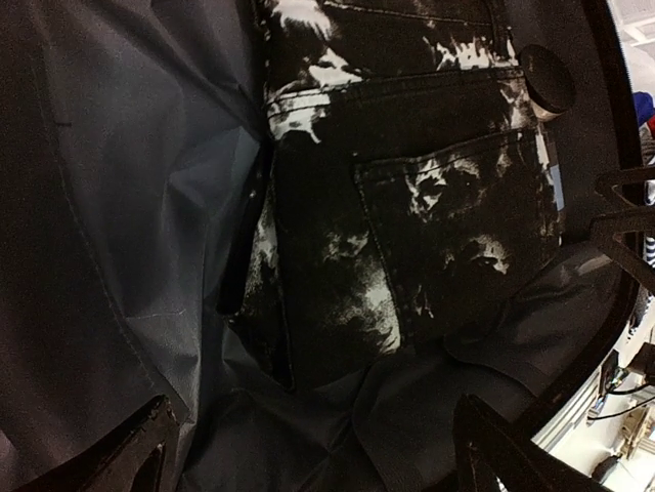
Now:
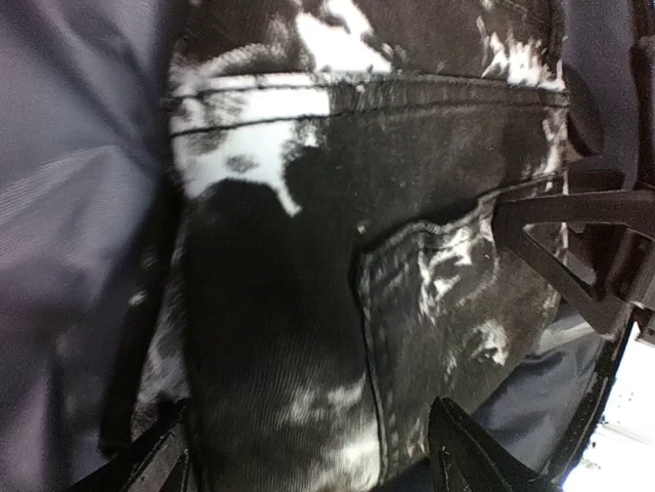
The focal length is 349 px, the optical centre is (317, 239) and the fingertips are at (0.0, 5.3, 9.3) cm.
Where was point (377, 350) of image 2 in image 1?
[373, 218]
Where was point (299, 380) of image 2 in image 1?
[330, 227]
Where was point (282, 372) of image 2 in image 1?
[321, 220]
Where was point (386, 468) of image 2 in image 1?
[402, 321]
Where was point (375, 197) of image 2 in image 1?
[363, 140]
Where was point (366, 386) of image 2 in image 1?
[370, 240]
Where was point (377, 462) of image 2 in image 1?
[394, 314]
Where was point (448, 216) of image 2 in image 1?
[420, 153]
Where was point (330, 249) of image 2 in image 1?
[337, 159]
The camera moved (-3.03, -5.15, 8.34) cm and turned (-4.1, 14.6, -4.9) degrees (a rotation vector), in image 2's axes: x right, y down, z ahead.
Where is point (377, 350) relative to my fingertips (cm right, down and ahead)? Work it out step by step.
Same point in image 1: (373, 218)
Lens distortion: small
Corrected for the turn = (373, 218) rotated by (4.1, -14.6, 4.9) degrees = (286, 194)
Parallax in y = 194 - 350 = -156 px
Pixels from centre = 194 - 239 = -45 px
Depth = (focal length · move down - pixels from centre · move ahead) / parallax = (349 · (-5.15) - (-45) · 8.34) / (-156) = (-1797.35 - (-375.3)) / (-156) = -1422.05 / (-156) = 9.1 cm
Right of the camera = (x - centre x) · depth / focal length = (377 - 317) · 9.1 / 349 = 1.6 cm
Down from the camera = (y - centre y) · depth / focal length = (350 - 239) · 9.1 / 349 = 2.9 cm
From the fingertips = (right, down, depth) - fingertips = (1.6, 2.9, 9.1) - (0.0, 5.3, 9.3) = (1.6, -2.4, -0.2) cm
Would closing now pinch that exact spot? no
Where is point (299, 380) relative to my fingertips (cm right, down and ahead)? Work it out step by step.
Same point in image 1: (330, 227)
Lens distortion: small
Corrected for the turn = (330, 227) rotated by (4.1, -14.6, 4.9) degrees = (242, 199)
Parallax in y = 199 - 380 = -181 px
Pixels from centre = 199 - 239 = -40 px
Depth = (focal length · move down - pixels from centre · move ahead) / parallax = (349 · (-5.15) - (-40) · 8.34) / (-181) = (-1797.35 - (-333.6)) / (-181) = -1463.75 / (-181) = 8.1 cm
Right of the camera ≈ -0.5 cm
Down from the camera ≈ 3.5 cm
From the fingertips = (right, down, depth) - fingertips = (-0.5, 3.5, 8.1) - (0.0, 5.3, 9.3) = (-0.5, -1.8, -1.2) cm
Would closing now pinch that exact spot? no
